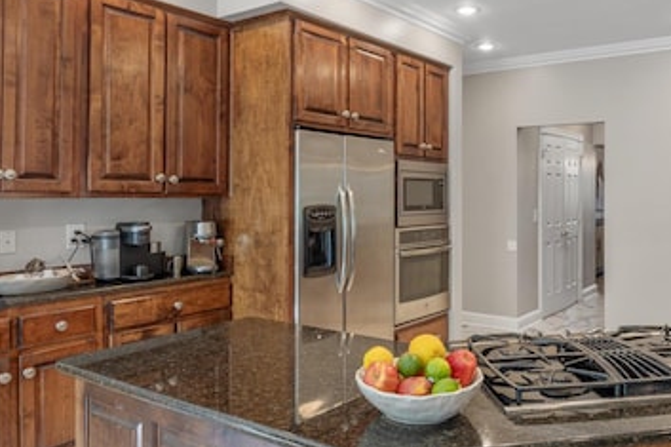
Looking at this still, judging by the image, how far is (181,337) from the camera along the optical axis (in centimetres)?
217

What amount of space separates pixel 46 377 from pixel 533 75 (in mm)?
4568

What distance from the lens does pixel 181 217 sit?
396 centimetres

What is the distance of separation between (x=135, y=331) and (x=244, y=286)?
64 centimetres

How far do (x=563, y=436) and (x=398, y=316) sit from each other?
308 cm

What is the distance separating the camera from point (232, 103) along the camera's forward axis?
375 cm

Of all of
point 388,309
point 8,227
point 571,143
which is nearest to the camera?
point 8,227

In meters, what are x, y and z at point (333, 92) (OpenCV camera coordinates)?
(0.00, -0.80, 3.72)

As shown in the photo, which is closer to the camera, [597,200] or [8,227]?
[8,227]

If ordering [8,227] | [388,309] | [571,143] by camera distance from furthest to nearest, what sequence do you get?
[571,143]
[388,309]
[8,227]

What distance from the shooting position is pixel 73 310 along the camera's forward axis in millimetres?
3103

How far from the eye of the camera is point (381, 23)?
13.3 feet

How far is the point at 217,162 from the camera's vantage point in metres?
3.71

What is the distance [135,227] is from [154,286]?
1.15ft

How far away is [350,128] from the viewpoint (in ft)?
12.7

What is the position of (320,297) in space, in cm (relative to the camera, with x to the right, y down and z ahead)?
(-7, 43, 364)

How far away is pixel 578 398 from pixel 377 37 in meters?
3.18

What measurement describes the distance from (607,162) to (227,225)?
3.40m

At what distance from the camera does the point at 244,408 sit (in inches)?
57.1

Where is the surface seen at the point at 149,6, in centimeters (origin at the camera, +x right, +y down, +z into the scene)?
(-96, -115, 339)

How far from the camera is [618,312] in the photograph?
200 inches

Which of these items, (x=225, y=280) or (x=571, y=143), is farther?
(x=571, y=143)
